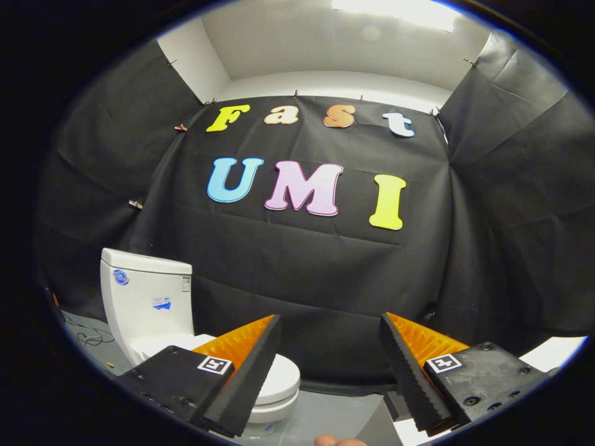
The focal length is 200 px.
### Distance of pixel column 443, row 236 from the lens, in inches? Roughly is fine.
31 inches

### What distance is pixel column 348, row 86 from the camera at, in inches? Roughly is fine.
52 inches

### From the camera's point of view, is pixel column 179, row 179 or pixel column 451, row 207 farther away?
Pixel column 179, row 179

### Find the depth of pixel column 411, row 285. In inches, please. Roughly is fine.
30 inches

### Is the camera more than 19 inches away from pixel column 402, row 268?
Yes

